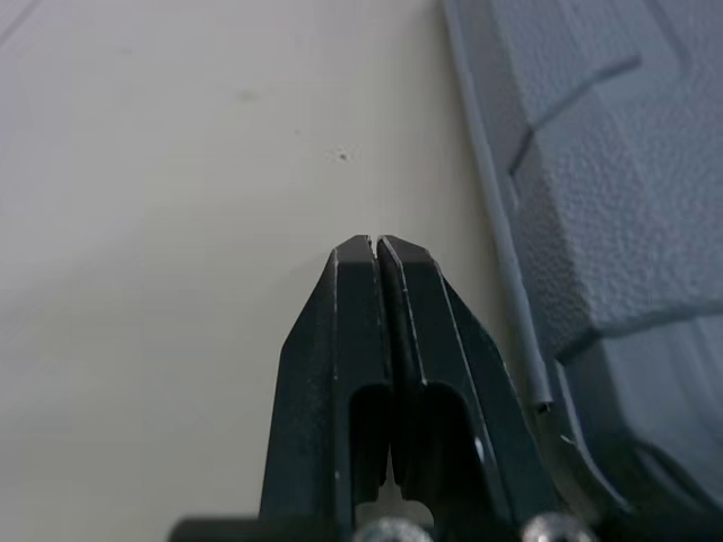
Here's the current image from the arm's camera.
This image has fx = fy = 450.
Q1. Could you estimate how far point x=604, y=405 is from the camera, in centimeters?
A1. approx. 6.2 cm

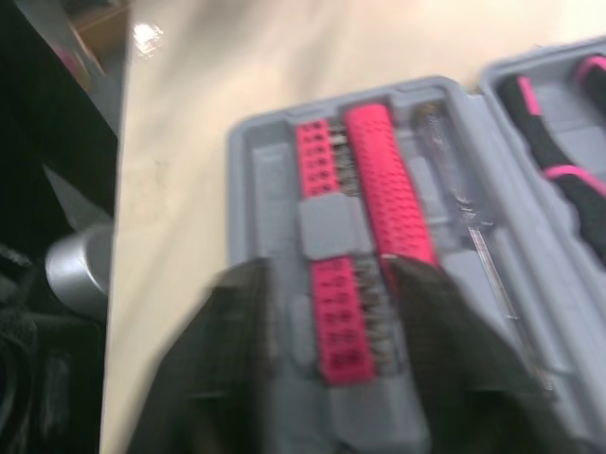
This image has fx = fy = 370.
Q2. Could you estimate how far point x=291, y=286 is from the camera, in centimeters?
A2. approx. 15.7 cm

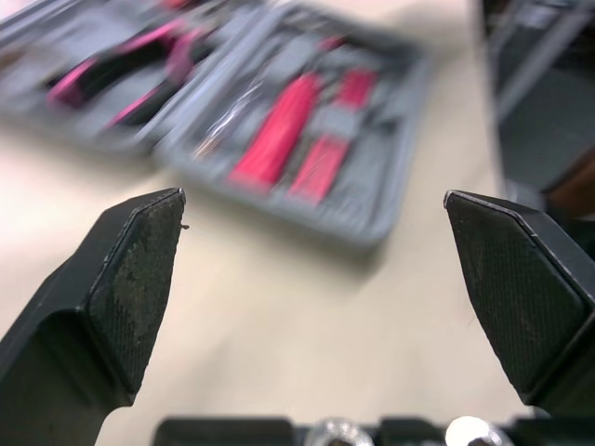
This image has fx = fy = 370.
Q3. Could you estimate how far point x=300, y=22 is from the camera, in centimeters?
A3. approx. 29.4 cm

